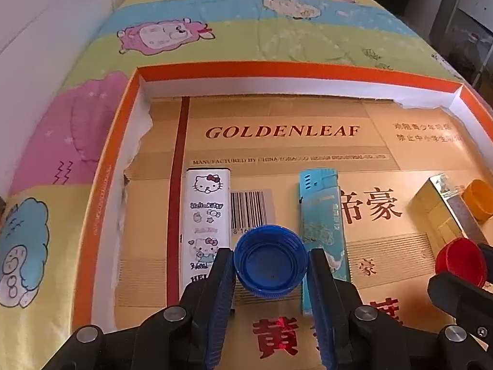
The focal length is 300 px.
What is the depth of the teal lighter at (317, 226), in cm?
16.1
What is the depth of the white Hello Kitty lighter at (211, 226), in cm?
15.3
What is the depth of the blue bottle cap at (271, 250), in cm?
12.6
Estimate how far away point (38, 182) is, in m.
0.161
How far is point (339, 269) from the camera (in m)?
0.135
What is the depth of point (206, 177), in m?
0.158
